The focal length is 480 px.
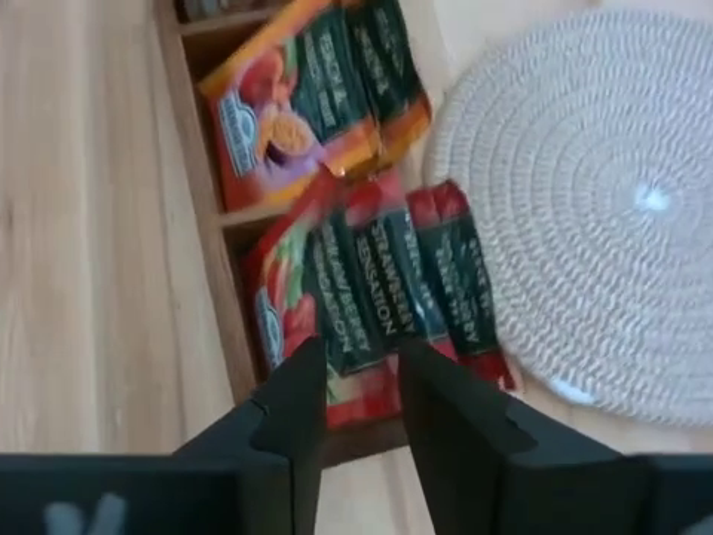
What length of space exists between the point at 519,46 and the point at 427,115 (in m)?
0.117

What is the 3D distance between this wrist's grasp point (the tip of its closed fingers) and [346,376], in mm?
31

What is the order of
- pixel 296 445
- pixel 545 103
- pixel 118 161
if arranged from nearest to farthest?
pixel 296 445 < pixel 118 161 < pixel 545 103

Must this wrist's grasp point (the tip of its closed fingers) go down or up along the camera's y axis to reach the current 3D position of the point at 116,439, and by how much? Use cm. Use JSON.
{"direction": "down", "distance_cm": 4.9}

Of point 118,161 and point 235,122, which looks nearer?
point 235,122

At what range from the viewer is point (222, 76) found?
184 millimetres

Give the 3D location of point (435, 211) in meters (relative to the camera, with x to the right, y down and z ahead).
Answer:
(0.024, -0.017, 0.151)

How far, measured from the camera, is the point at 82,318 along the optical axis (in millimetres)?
192

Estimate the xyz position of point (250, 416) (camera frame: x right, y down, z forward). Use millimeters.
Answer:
(-15, 21, 67)

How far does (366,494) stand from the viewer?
0.626 feet

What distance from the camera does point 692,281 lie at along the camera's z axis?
21.9cm

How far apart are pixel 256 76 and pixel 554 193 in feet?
0.453

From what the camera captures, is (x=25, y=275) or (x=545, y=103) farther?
(x=545, y=103)

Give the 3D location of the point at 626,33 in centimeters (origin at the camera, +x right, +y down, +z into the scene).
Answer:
(13.1, -11.4, 24.6)

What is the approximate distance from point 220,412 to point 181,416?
0.016 meters

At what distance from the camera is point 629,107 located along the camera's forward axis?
0.776ft

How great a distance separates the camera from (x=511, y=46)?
23.8cm

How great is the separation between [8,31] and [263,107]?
151mm

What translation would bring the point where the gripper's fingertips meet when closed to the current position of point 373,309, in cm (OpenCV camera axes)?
(0.4, -0.7, 3.2)

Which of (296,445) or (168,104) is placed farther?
(168,104)

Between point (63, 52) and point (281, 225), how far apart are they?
15.6 cm

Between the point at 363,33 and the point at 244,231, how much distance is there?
0.077 m

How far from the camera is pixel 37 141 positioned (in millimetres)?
206

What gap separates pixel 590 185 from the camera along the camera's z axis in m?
0.225

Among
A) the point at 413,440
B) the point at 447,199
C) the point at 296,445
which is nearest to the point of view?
the point at 296,445

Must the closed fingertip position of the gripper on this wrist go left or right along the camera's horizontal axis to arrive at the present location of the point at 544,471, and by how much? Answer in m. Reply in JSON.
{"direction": "right", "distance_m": 0.019}

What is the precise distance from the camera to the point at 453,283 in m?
0.147
